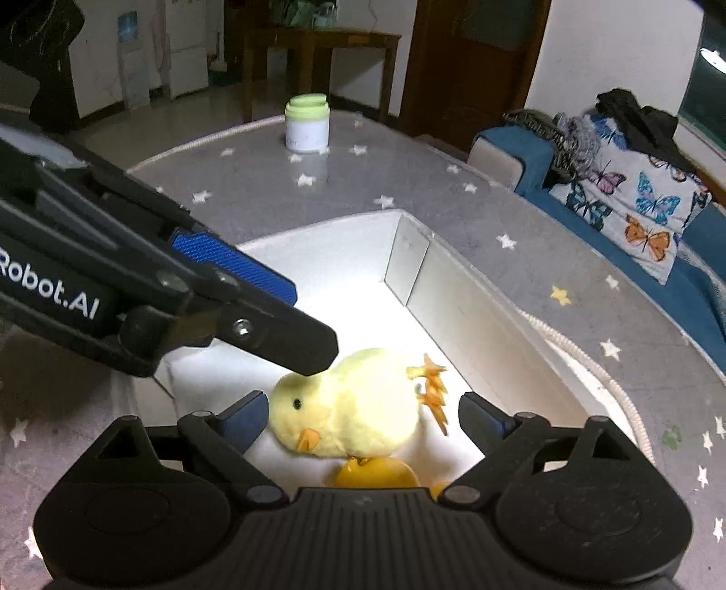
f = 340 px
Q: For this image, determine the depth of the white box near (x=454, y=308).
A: Roughly 206 millimetres.
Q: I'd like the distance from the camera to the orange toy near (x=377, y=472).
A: I'd say 150 millimetres.
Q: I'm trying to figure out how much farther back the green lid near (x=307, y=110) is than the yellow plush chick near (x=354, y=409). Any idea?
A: 237 millimetres more distance.
